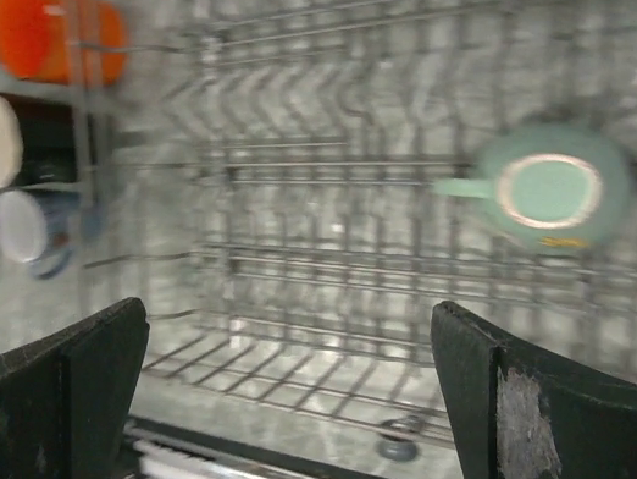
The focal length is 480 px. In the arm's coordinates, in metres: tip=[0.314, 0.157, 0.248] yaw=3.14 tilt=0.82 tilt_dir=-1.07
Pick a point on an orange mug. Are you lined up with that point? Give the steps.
Orange mug: pixel (31, 29)
Where the gripper would land if lowered straight down: (451, 221)
Gap right in the picture ≈ -0.368 m
Gap up in the picture ≈ 0.161 m
Picture right, in the arm's axes = (cos(yaw), sin(yaw)) = (cos(3.14), sin(3.14)) = (-1.000, 0.002)
Picture up, in the arm's axes = (-sin(yaw), cos(yaw)) = (-0.002, -1.000)
Move = gap right × picture right + gap up × picture up = -0.368 × (-1.000, 0.002) + 0.161 × (-0.002, -1.000) = (0.368, -0.162) m
Target = tip + move = (0.314, 0.157) + (0.368, -0.162) = (0.682, -0.005) m
Distance to move = √(0.368² + (-0.162)²) = 0.402 m
Lined up (within 0.02 m)? 0.402 ≥ 0.02, so no
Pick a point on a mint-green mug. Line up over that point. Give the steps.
Mint-green mug: pixel (550, 187)
Where the gripper would land if lowered straight down: (451, 221)
Gap right in the picture ≈ 0.066 m
Gap up in the picture ≈ 0.030 m
Picture right, in the arm's axes = (cos(yaw), sin(yaw)) = (cos(3.14), sin(3.14)) = (-1.000, 0.002)
Picture up, in the arm's axes = (-sin(yaw), cos(yaw)) = (-0.002, -1.000)
Move = gap right × picture right + gap up × picture up = 0.066 × (-1.000, 0.002) + 0.030 × (-0.002, -1.000) = (-0.066, -0.030) m
Target = tip + move = (0.314, 0.157) + (-0.066, -0.030) = (0.248, 0.127) m
Distance to move = √((-0.066)² + (-0.030)²) = 0.072 m
Lined up already (within 0.02 m)? 0.072 ≥ 0.02, so no
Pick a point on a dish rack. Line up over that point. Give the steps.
Dish rack: pixel (293, 103)
Where the gripper would land if lowered straight down: (451, 221)
Gap right in the picture ≈ -0.133 m
Gap up in the picture ≈ 0.091 m
Picture right, in the arm's axes = (cos(yaw), sin(yaw)) = (cos(3.14), sin(3.14)) = (-1.000, 0.002)
Picture up, in the arm's axes = (-sin(yaw), cos(yaw)) = (-0.002, -1.000)
Move = gap right × picture right + gap up × picture up = -0.133 × (-1.000, 0.002) + 0.091 × (-0.002, -1.000) = (0.133, -0.091) m
Target = tip + move = (0.314, 0.157) + (0.133, -0.091) = (0.447, 0.066) m
Distance to move = √(0.133² + (-0.091)²) = 0.161 m
Lined up already (within 0.02 m)? 0.161 ≥ 0.02, so no
